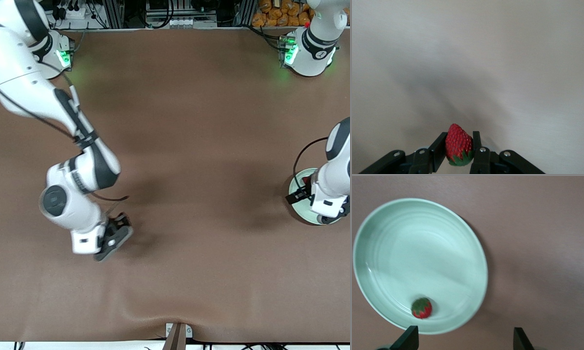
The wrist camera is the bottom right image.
The estimated width of the pale mint-green plate seen at <466, 244> is twenty centimetres.
In this image, the depth of the pale mint-green plate seen at <466, 244> is roughly twenty-two centimetres.
